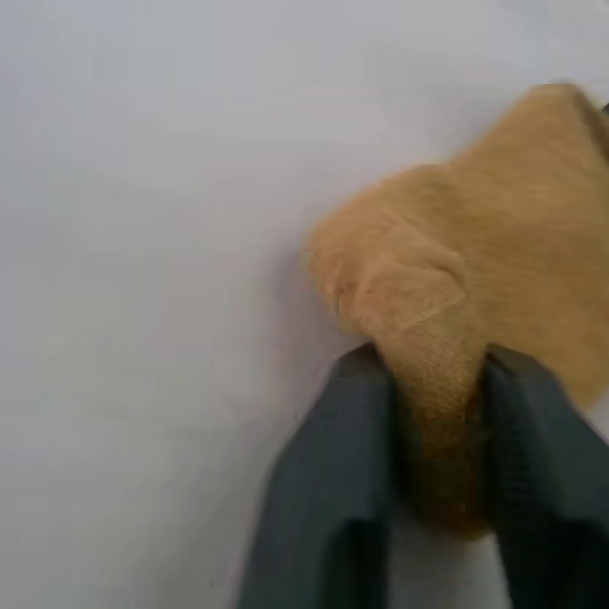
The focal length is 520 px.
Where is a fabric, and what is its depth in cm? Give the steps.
Pixel: (510, 242)
Edges: (404, 173), (607, 386)
Span in pixels = √((607 − 404)² + (386 − 173)²) = 294 px
Physical span ≈ 7.0 cm
Depth = focal length × physical span / span in pixels = 520 × 7.0 / 294 = 12.4 cm
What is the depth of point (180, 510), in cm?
7.9
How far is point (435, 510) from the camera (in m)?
0.082
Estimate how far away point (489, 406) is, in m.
0.080
